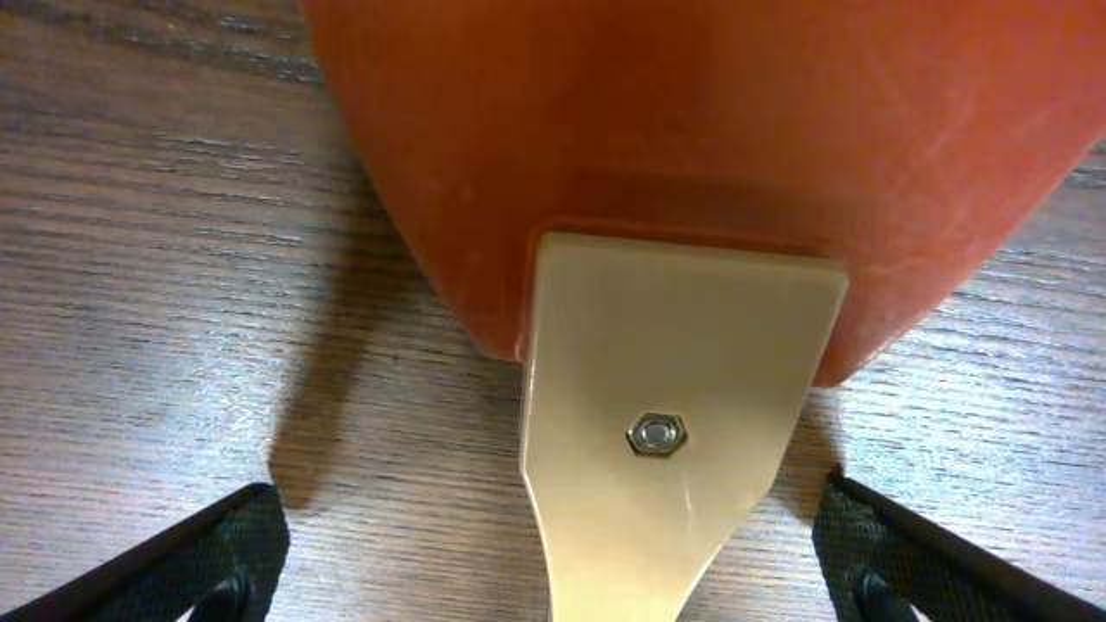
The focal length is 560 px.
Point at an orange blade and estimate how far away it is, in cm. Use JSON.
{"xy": [692, 121], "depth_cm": 5.8}
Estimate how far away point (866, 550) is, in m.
0.081
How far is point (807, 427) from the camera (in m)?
0.090
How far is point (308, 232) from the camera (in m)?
0.077
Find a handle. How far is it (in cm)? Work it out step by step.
Position in the image: (666, 451)
Edges: (524, 424), (784, 448)
Size in pixels = √((784 − 524)² + (448 − 424)²) = 261 px
Real size ≈ 3.3 cm
Depth = focal length × real size ÷ size in pixels = 560 × 3.3 ÷ 261 = 7.1 cm
